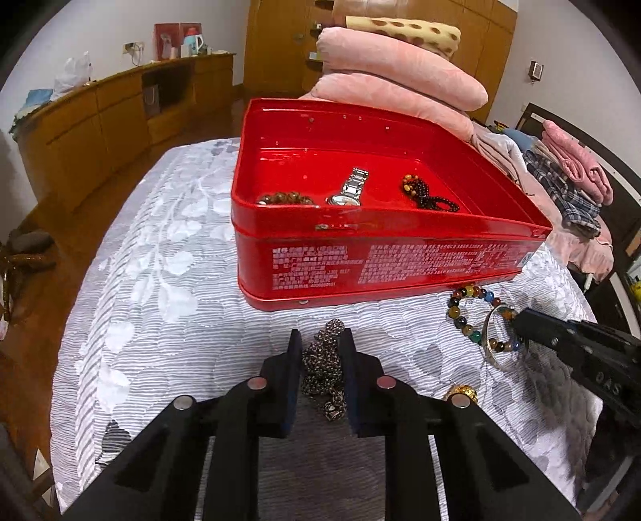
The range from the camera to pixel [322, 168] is 25.5 cm.
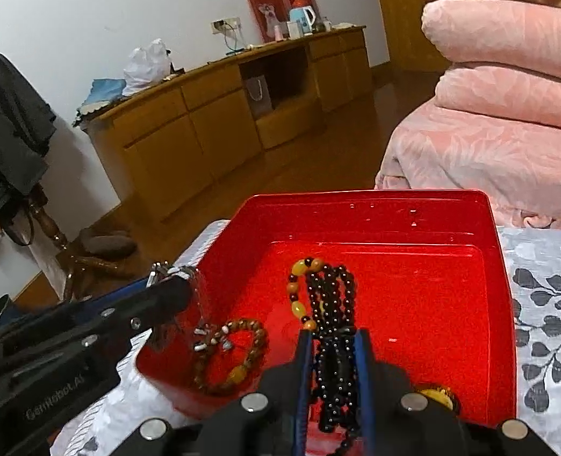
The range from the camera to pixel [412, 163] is 67.4 cm.
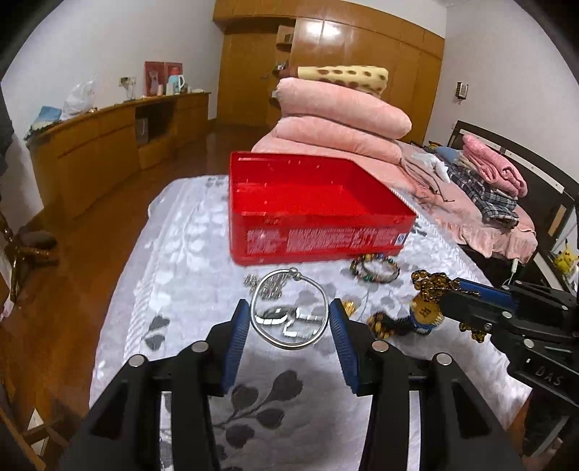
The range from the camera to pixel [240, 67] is 278.9 cm.
